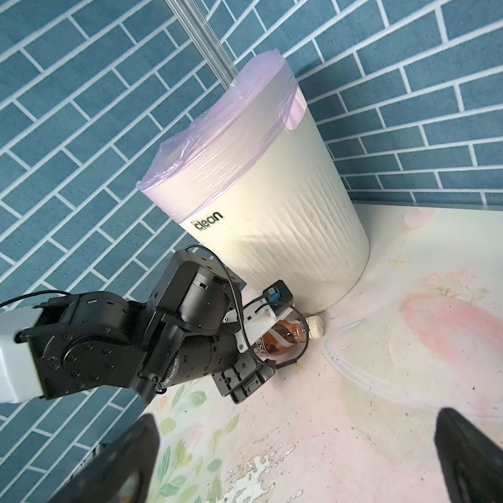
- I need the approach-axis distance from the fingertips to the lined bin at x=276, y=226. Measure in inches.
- approx. 11.6 in
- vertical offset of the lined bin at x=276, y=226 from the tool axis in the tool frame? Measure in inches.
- down by 1.6 in
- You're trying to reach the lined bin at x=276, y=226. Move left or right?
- left
